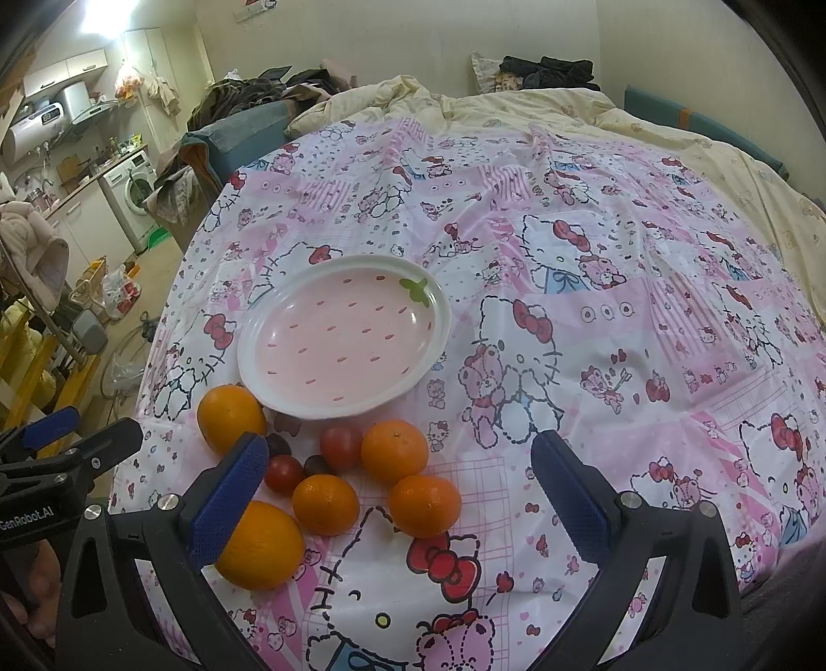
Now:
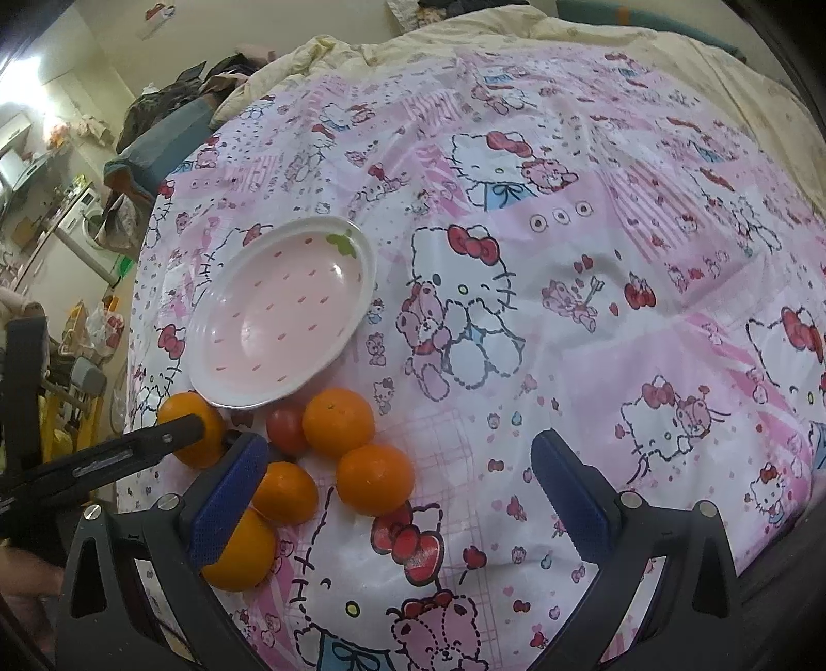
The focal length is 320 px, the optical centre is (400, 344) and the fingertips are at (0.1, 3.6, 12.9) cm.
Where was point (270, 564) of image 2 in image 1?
[293, 570]
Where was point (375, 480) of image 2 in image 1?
[435, 504]
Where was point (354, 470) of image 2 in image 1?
[414, 493]
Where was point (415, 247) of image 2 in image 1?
[484, 312]
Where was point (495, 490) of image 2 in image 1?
[528, 528]
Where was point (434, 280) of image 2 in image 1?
[499, 345]
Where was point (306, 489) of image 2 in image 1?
[352, 504]
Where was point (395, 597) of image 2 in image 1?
[428, 612]
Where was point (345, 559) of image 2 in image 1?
[378, 574]
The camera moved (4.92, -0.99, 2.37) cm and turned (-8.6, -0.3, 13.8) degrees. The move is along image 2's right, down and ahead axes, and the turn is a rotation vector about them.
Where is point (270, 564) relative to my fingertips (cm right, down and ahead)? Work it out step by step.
Match in image 1: (293, 570)
Lens distortion: too large to triangulate
Depth by eye: about 15.2 cm
Right of the camera: about -8.1 cm
Down from the camera: about 13.7 cm
From the fingertips = (right, down, depth) - fingertips = (-8.1, 13.7, 15.2) - (0.1, 3.6, 12.9) = (-8.2, 10.1, 2.3) cm
If I closed now, would that point be between the fingertips? no
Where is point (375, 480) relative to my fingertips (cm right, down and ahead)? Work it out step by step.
Match in image 1: (435, 504)
Lens distortion: too large to triangulate
Depth by eye: about 14.9 cm
Right of the camera: about -1.3 cm
Down from the camera: about 6.8 cm
From the fingertips = (right, down, depth) - fingertips = (-1.3, 6.8, 14.9) - (0.1, 3.6, 12.9) = (-1.4, 3.2, 2.0) cm
If I closed now, would that point be between the fingertips? no
